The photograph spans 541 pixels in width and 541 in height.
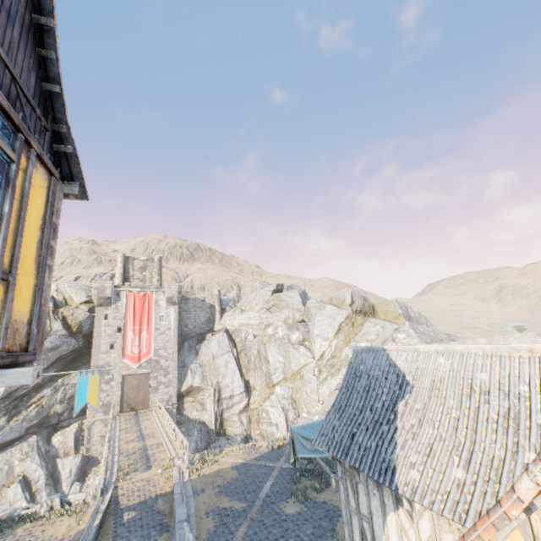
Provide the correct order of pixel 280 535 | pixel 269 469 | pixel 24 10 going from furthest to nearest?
1. pixel 269 469
2. pixel 280 535
3. pixel 24 10

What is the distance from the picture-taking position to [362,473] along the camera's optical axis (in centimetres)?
742

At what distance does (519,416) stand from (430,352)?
2.67 m

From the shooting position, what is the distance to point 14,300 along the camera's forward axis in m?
3.44

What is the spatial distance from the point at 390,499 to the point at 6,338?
898 cm

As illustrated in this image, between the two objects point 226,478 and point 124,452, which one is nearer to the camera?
point 226,478

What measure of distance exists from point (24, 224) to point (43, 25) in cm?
314

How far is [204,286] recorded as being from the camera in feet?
242

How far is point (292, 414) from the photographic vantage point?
28.6m

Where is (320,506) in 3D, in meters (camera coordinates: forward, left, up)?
(11.40, -2.12, -9.96)

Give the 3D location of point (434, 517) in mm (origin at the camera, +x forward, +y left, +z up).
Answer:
(6035, -3649, -5517)

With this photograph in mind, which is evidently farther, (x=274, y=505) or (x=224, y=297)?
(x=224, y=297)

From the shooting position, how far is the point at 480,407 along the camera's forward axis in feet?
20.6

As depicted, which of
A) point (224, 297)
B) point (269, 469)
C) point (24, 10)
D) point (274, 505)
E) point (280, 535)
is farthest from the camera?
point (224, 297)

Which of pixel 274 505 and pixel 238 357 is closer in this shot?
pixel 274 505

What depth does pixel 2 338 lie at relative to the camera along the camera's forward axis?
3143 millimetres

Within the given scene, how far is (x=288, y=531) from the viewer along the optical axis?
10102 millimetres

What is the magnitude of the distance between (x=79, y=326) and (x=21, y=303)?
3428 cm

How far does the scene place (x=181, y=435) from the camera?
17.4 metres

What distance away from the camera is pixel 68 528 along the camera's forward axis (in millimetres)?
11148

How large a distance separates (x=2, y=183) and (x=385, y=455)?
9438 millimetres

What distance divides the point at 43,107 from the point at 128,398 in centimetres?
3368

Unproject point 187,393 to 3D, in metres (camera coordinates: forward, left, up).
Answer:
(33.50, 10.31, -15.23)
